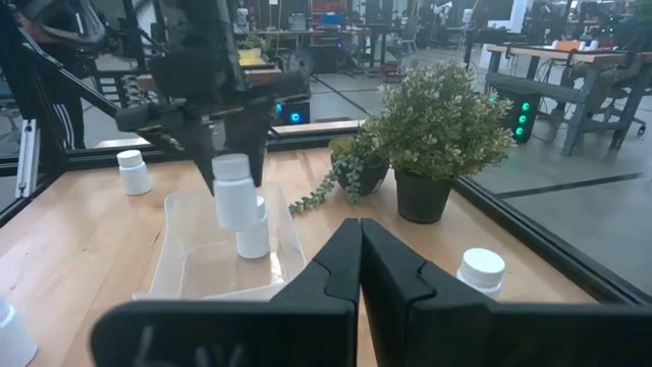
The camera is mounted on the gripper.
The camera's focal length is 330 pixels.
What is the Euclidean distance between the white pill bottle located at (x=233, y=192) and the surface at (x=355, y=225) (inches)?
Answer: roughly 9.4 inches
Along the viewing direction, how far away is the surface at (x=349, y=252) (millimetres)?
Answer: roughly 77 millimetres
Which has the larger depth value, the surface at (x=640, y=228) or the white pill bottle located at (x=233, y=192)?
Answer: the surface at (x=640, y=228)
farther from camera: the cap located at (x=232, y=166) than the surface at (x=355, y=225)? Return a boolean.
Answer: true
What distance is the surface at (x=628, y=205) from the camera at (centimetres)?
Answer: roughly 222.9 centimetres
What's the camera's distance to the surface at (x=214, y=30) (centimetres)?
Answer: roughly 26.7 centimetres
